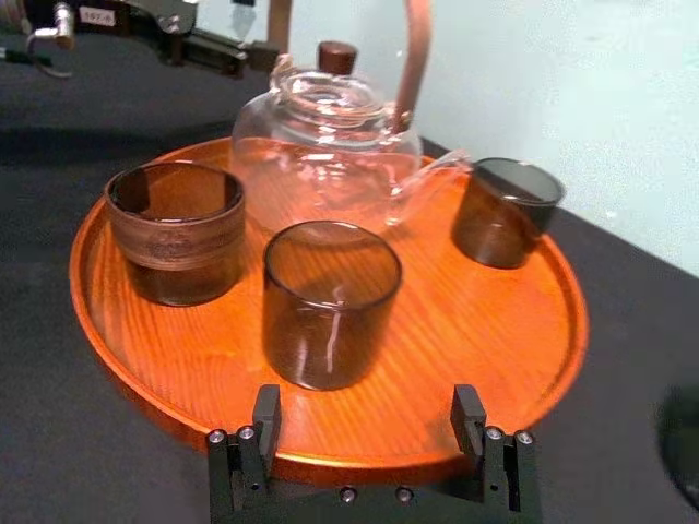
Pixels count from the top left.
From where the picture was taken, pixel 149,333 is about 22.4 cm away.
From where the picture was taken, pixel 191,234 is about 21.5 cm away.
From where the picture was taken, pixel 418,247 is about 32.6 cm away.
